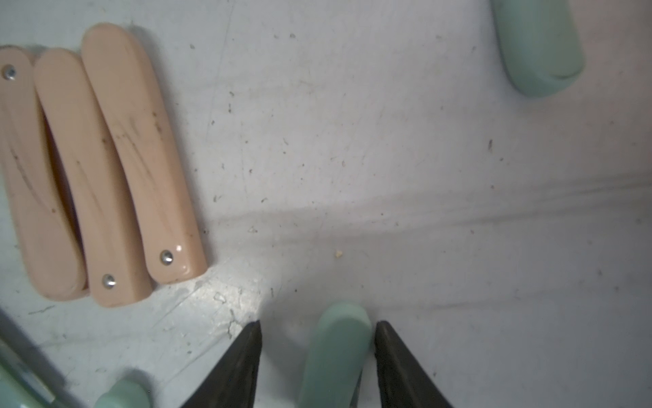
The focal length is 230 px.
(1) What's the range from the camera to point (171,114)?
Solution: 9.4 centimeters
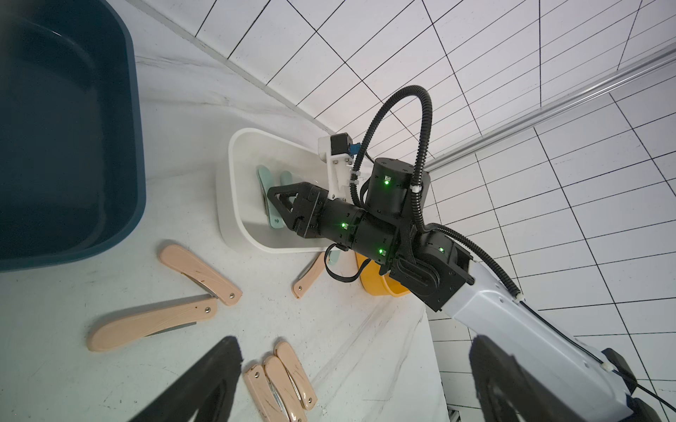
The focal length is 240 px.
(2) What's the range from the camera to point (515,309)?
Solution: 24.7 centimeters
